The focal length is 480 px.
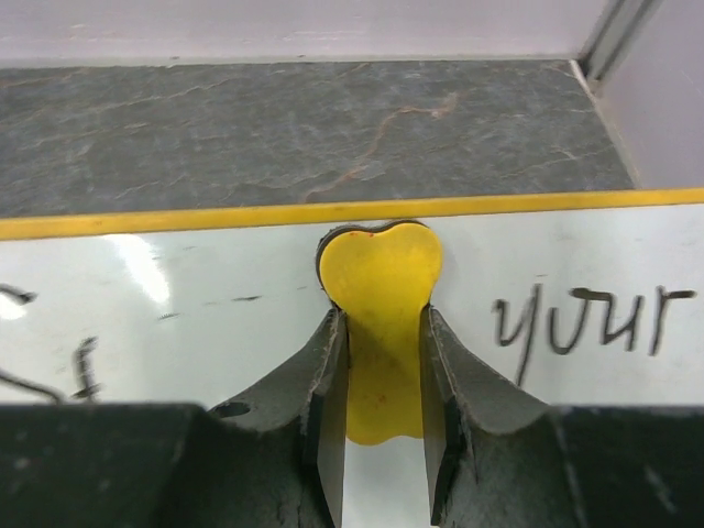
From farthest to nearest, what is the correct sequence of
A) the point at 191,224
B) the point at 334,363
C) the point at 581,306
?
the point at 581,306 > the point at 191,224 > the point at 334,363

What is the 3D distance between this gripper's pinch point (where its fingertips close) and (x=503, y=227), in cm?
5.1

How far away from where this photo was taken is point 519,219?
0.158 m

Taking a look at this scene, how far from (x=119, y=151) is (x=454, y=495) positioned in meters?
0.358

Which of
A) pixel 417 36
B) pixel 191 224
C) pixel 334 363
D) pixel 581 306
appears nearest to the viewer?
pixel 334 363

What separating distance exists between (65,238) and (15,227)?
1.3 centimetres

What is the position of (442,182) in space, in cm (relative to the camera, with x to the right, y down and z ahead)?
(7.0, -6.3, 36.1)

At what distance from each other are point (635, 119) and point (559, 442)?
48.3 centimetres

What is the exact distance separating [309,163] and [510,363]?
9.49 inches

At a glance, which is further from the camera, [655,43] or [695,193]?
[655,43]

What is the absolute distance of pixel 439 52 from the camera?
443 millimetres

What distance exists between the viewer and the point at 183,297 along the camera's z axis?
0.150 metres

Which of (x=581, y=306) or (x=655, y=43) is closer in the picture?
(x=581, y=306)

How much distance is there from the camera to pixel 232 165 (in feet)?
1.173

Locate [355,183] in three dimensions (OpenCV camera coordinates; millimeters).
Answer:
(4, -60, 356)

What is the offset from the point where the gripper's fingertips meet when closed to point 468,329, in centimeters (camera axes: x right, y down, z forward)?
(3.0, 0.6, 1.4)

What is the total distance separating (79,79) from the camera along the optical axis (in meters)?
0.388

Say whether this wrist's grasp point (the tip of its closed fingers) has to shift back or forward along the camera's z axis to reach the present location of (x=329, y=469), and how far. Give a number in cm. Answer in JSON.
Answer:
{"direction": "back", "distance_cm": 5.8}

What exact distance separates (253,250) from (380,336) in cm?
4.7

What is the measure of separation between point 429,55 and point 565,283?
346mm

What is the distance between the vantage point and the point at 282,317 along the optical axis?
154 millimetres

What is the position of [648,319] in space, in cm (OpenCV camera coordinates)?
(11.2, 2.1, 17.0)

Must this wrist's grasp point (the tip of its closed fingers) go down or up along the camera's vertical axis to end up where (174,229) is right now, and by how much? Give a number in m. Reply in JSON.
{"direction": "up", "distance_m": 0.028}

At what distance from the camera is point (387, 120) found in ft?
1.268

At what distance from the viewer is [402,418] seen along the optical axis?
0.150 metres

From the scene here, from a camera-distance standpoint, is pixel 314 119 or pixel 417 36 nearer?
pixel 314 119

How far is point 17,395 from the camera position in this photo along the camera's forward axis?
0.149 metres
